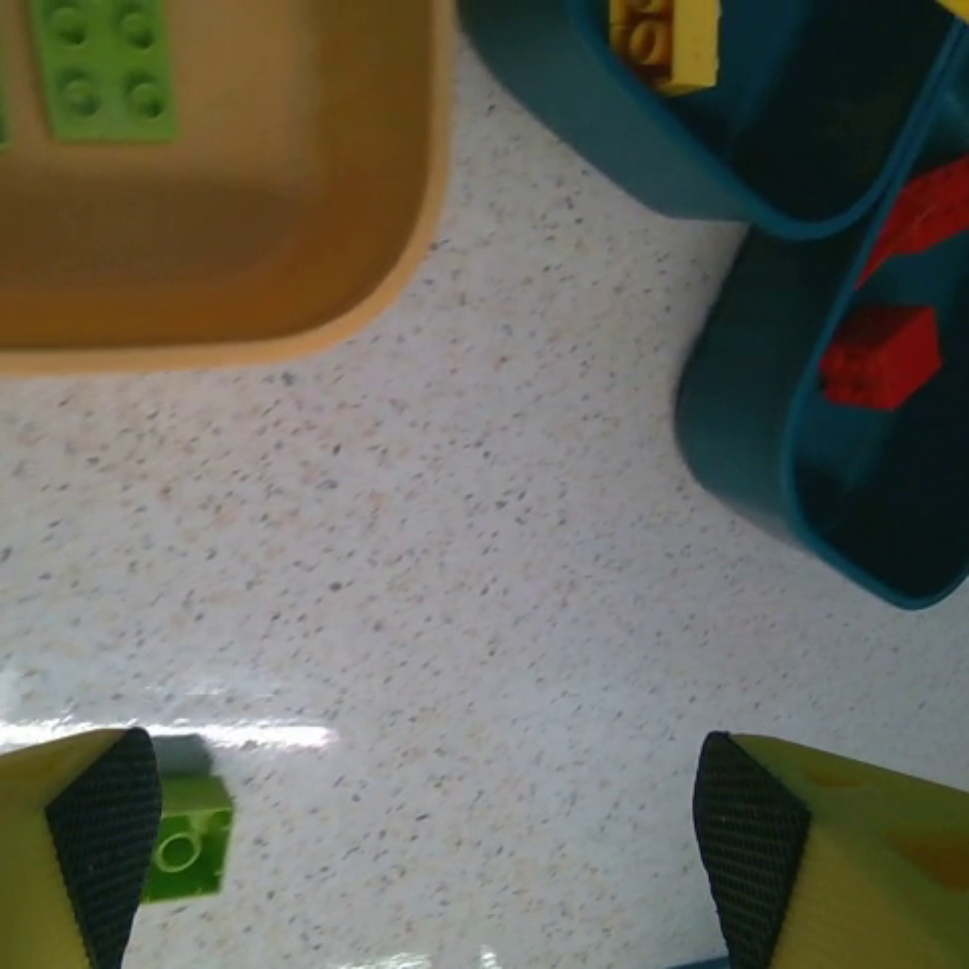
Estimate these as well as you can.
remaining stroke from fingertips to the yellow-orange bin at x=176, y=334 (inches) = 4
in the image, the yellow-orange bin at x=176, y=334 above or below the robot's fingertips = above
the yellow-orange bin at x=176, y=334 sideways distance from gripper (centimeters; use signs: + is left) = 6
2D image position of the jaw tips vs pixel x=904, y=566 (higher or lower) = lower
